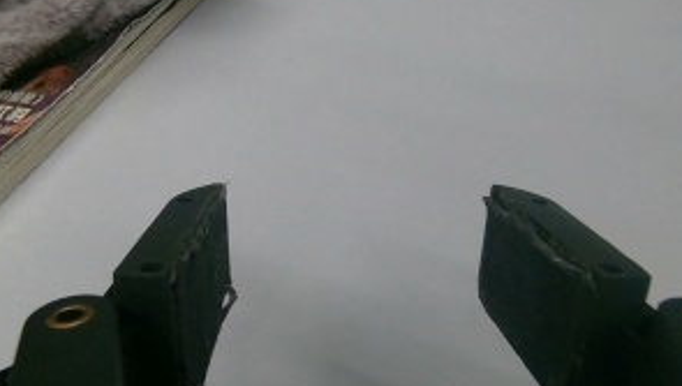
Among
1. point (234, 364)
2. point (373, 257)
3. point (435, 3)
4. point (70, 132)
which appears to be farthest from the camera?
point (435, 3)

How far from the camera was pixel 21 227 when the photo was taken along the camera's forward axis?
0.152 m

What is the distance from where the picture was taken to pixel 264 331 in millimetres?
133

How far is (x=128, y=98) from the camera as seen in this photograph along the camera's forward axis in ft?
0.649

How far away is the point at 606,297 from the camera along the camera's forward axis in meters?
0.071

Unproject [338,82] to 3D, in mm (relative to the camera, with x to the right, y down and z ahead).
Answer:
(-1, -46, 210)

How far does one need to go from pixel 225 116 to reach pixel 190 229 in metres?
0.118

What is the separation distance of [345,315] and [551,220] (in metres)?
0.068

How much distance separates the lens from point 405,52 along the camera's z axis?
22.7 centimetres

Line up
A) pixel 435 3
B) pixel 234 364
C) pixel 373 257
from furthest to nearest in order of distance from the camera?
1. pixel 435 3
2. pixel 373 257
3. pixel 234 364

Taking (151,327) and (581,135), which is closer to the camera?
(151,327)

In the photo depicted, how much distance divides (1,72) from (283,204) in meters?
0.125

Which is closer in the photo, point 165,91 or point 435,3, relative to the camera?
point 165,91

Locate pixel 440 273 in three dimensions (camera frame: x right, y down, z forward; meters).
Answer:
(0.029, 0.024, 0.149)

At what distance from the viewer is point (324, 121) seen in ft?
0.631

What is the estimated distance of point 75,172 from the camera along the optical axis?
16.9cm

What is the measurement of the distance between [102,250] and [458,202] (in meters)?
0.113

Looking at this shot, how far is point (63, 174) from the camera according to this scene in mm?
168

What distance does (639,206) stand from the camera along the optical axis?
0.171m

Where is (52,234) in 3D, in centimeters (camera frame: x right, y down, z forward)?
(-9.0, 1.3, 15.1)

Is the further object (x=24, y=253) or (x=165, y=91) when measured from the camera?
(x=165, y=91)

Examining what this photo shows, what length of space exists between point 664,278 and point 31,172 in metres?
0.210
